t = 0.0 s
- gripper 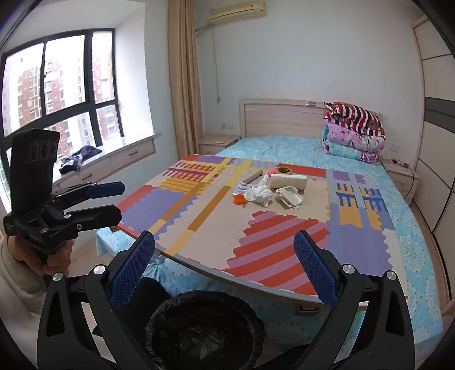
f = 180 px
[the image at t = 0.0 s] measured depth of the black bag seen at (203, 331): 0.37 meters
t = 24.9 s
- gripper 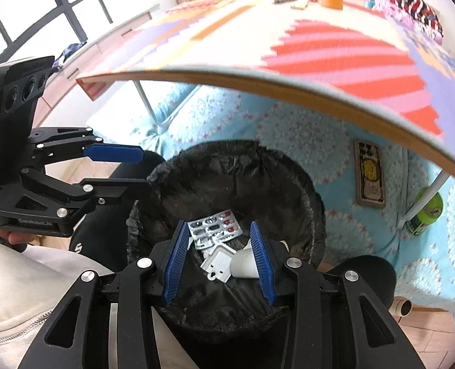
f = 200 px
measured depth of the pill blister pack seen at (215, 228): 0.36 meters
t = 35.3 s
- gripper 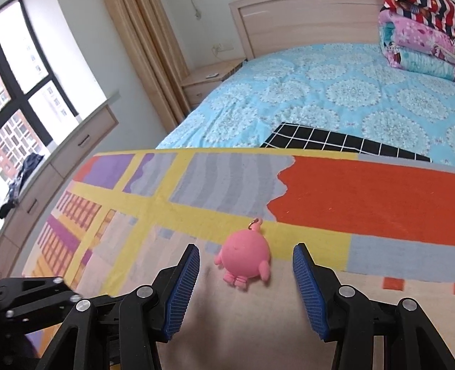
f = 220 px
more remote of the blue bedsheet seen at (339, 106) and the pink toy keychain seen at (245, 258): the blue bedsheet
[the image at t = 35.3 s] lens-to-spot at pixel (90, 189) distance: 0.30 meters
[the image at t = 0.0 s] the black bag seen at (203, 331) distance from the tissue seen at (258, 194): 0.42 meters
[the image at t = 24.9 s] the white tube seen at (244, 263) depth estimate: 0.29 meters
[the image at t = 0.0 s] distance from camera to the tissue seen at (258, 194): 0.43 meters
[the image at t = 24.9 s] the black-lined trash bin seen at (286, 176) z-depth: 0.21 meters
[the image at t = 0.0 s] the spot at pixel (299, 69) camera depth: 1.55 meters
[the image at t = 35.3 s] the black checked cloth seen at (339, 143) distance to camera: 0.52 meters
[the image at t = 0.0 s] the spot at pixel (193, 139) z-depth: 2.12 meters
